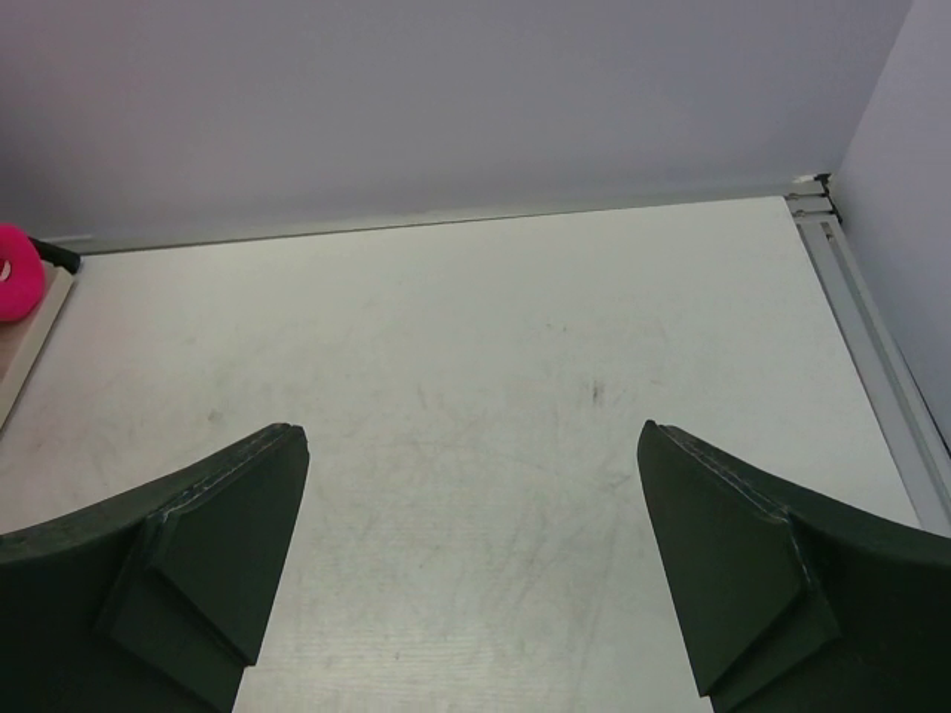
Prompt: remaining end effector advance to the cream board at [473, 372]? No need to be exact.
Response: 11 in from the fingertips.

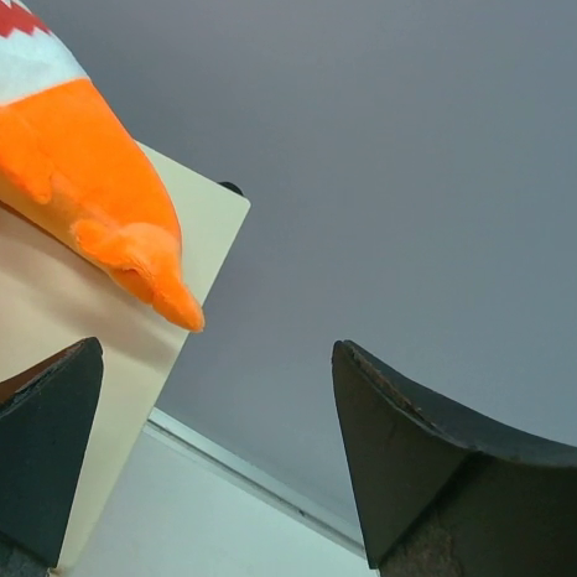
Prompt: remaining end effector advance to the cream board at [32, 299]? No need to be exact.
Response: 2 in from the fingertips.

